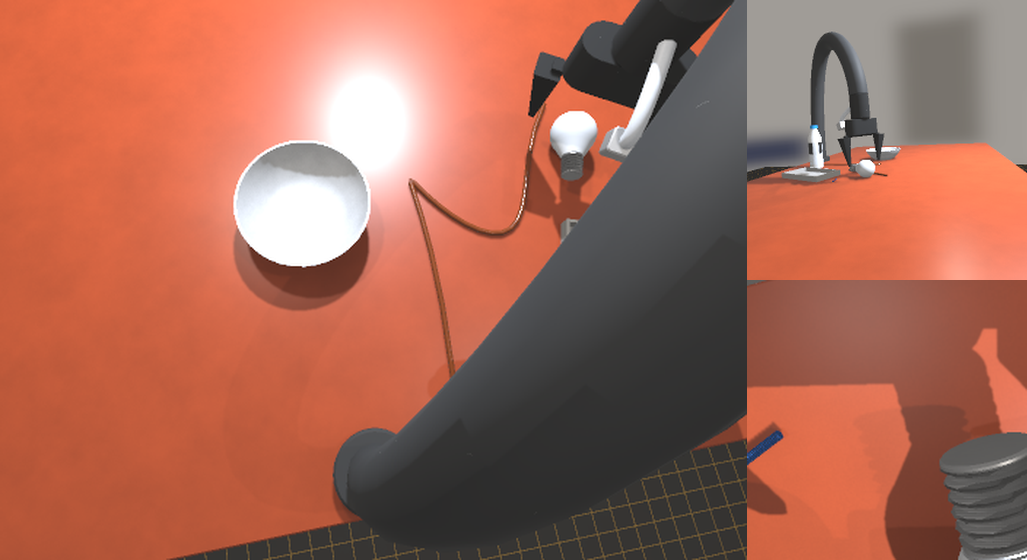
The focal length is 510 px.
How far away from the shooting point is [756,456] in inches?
6.49

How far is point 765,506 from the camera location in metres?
0.173

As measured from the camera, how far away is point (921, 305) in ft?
0.486

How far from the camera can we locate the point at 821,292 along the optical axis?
0.153 metres

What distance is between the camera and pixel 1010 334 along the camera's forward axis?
0.475ft

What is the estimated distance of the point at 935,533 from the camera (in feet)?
0.538

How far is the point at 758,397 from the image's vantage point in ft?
0.540
